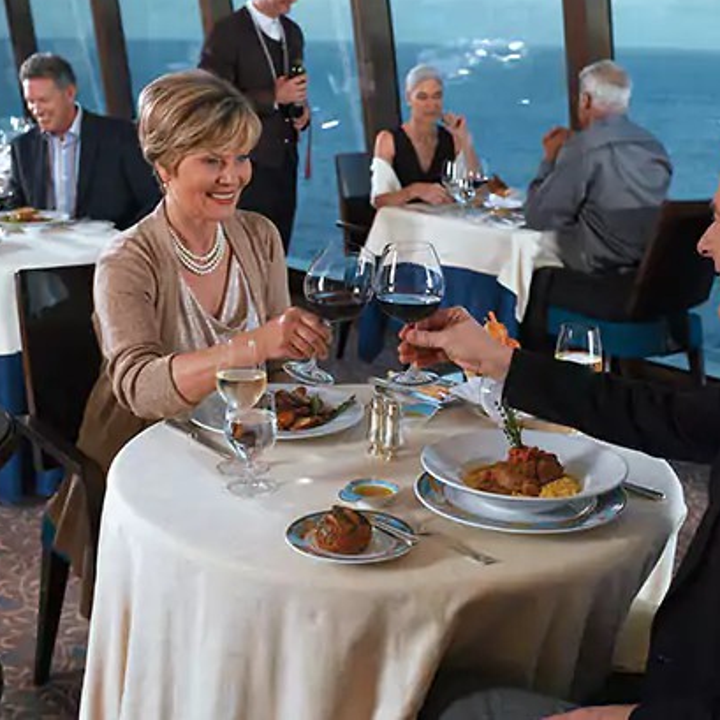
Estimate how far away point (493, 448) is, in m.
2.08
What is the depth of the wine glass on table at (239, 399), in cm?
197.7
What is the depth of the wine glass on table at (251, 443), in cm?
192.6
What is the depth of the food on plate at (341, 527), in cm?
178.1
